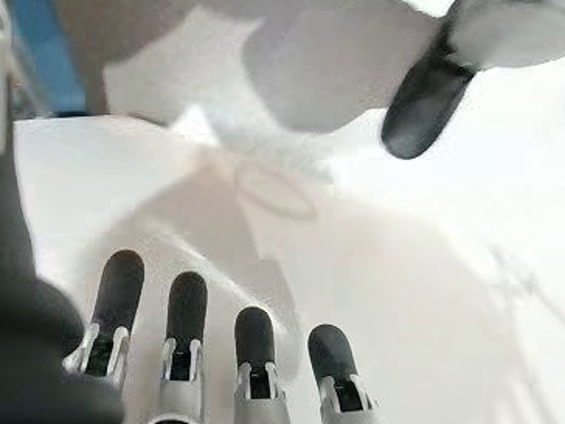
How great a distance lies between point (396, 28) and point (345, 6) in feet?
0.210

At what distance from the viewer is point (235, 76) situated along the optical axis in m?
0.629

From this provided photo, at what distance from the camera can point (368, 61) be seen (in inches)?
24.48

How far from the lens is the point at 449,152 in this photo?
26.12 inches

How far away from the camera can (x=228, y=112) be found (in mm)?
642

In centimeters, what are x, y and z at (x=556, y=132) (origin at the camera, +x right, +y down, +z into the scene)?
(31.3, -9.0, 65.0)

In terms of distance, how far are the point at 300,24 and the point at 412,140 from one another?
192 mm

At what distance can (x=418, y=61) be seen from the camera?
0.584m

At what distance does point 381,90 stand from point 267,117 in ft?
0.455

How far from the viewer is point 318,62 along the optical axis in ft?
2.044

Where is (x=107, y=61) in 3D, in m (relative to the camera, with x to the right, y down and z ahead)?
(-0.232, -0.200, 0.628)

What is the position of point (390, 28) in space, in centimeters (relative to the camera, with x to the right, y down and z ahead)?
(11.9, -21.0, 60.9)

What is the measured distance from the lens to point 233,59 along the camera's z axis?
623 millimetres

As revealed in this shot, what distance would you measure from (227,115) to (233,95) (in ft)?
0.087

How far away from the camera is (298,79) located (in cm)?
62.9

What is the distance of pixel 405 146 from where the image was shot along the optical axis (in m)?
0.589

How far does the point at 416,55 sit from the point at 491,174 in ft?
0.583
